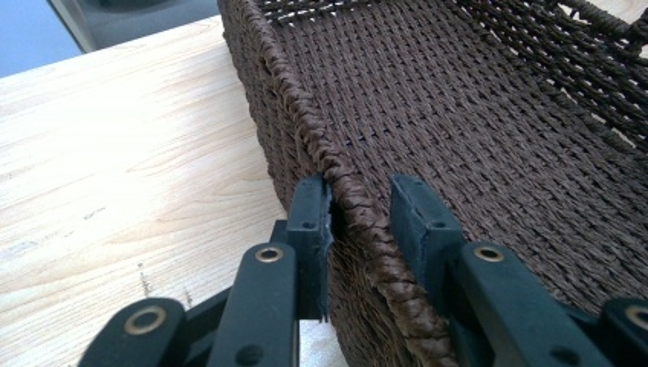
| the spot at column 72, row 306 depth estimate | 0.19 m. |
| the spot at column 518, row 74 depth estimate | 0.29 m. |
| the spot at column 324, row 334 depth estimate | 0.18 m. |
| the spot at column 100, row 54 depth estimate | 0.34 m. |
